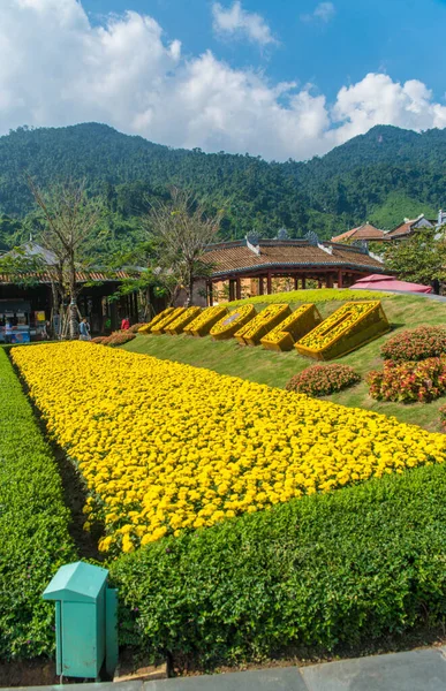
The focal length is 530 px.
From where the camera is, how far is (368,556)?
2852 millimetres

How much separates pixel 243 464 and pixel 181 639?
188cm

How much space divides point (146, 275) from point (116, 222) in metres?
28.9

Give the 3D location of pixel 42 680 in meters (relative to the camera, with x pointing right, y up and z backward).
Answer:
(-0.91, -1.68, -2.68)

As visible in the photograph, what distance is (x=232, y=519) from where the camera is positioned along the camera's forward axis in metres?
3.39

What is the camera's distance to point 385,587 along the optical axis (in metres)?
2.73

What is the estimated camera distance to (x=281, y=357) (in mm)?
10547

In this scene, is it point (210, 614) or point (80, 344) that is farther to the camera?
point (80, 344)

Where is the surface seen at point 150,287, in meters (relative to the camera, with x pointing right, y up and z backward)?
(-3.47, 2.78, -25.50)

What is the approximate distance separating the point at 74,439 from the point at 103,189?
6058 centimetres

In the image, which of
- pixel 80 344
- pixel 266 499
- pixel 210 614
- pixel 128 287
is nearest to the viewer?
pixel 210 614

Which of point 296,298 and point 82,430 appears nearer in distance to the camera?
point 82,430

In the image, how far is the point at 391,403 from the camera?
704cm

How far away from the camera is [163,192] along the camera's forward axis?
2418 inches

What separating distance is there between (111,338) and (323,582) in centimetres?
1708

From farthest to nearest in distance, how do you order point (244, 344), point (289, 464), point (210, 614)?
point (244, 344) → point (289, 464) → point (210, 614)

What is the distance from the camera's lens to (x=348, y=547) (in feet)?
9.55

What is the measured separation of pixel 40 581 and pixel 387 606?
1.80 metres

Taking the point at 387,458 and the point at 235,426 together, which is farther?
the point at 235,426

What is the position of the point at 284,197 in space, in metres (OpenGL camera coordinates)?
(7.66, 18.56, -66.88)

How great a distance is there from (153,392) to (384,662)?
225 inches

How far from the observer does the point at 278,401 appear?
6.92 metres

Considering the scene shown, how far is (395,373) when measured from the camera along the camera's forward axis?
7238 mm
